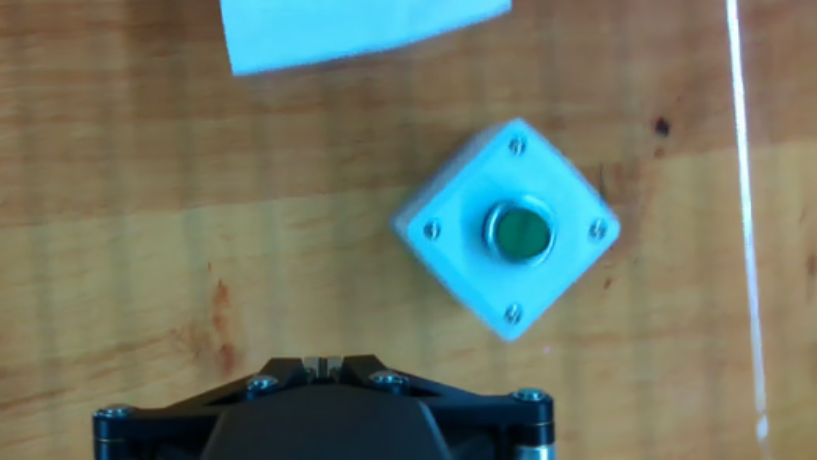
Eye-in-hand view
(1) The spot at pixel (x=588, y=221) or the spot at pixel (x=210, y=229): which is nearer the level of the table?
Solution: Of the spot at pixel (x=588, y=221) and the spot at pixel (x=210, y=229), the spot at pixel (x=210, y=229) is lower.
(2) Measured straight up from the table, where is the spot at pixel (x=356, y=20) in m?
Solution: Measured up from the table, the spot at pixel (x=356, y=20) is at 0.061 metres.
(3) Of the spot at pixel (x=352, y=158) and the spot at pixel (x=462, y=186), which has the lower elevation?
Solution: Of the spot at pixel (x=352, y=158) and the spot at pixel (x=462, y=186), the spot at pixel (x=352, y=158) is lower.
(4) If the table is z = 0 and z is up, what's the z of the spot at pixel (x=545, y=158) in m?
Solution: Relative to the table, the height of the spot at pixel (x=545, y=158) is 0.073 metres.
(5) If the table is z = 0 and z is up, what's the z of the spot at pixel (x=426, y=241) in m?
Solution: The spot at pixel (x=426, y=241) is 0.072 metres above the table.
